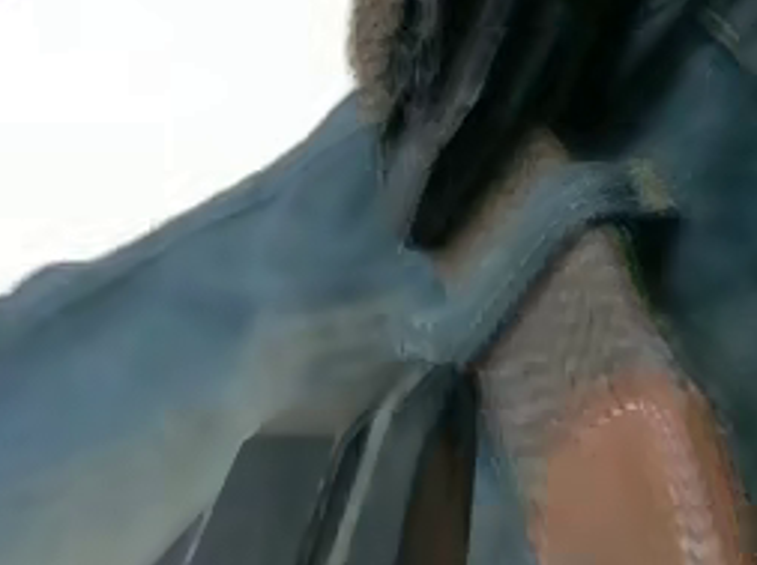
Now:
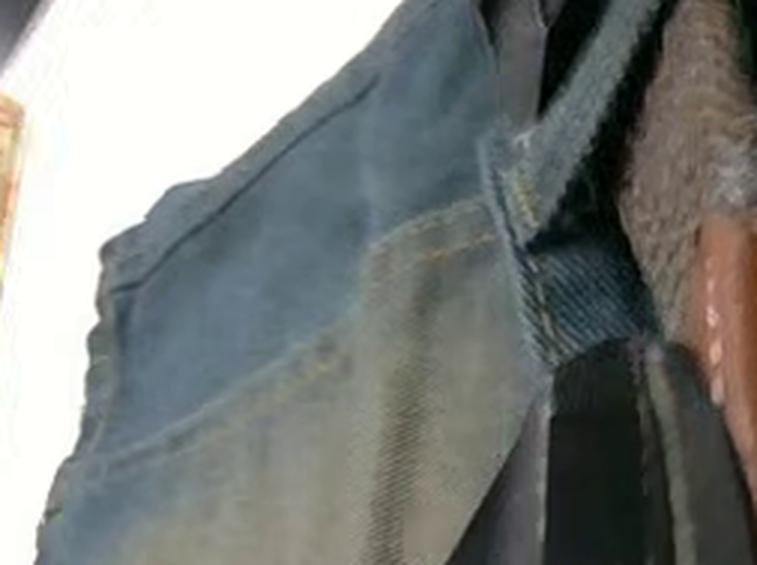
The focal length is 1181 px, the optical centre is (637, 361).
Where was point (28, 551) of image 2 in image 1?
out of view
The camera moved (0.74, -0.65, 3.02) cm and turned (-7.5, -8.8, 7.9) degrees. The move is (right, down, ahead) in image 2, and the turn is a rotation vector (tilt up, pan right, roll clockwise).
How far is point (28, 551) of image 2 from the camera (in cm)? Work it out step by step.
In image 1: out of view, so can't triangulate
Estimated depth ≈ 37.1 cm
